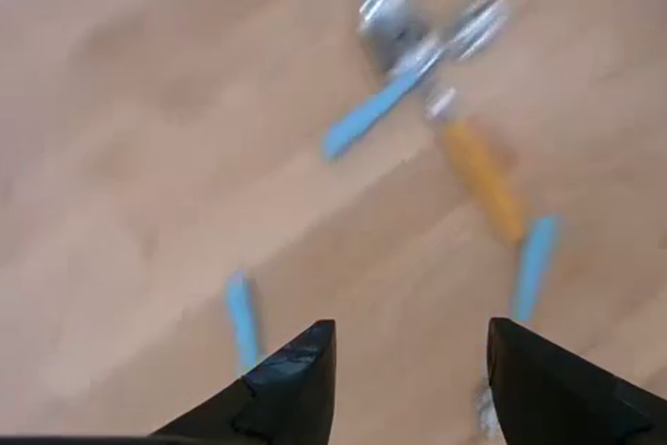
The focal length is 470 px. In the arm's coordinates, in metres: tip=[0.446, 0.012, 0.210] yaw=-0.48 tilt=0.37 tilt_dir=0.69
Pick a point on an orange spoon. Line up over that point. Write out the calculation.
Orange spoon: at (483, 175)
Spot straight below the gripper: (332, 287)
Gap right in the picture ≈ 0.104 m
Gap up in the picture ≈ 0.078 m
Picture right, in the arm's axes = (cos(yaw), sin(yaw)) = (cos(-0.48), sin(-0.48)) = (0.887, -0.462)
Picture up, in the arm's axes = (-sin(yaw), cos(yaw)) = (0.462, 0.887)
Move = gap right × picture right + gap up × picture up = 0.104 × (0.887, -0.462) + 0.078 × (0.462, 0.887) = (0.128, 0.021) m
Goal = tip + move = (0.446, 0.012) + (0.128, 0.021) = (0.574, 0.033) m
Distance to move = √(0.128² + 0.021²) = 0.130 m
Lined up before moving (within 0.02 m)? 0.130 ≥ 0.02, so no
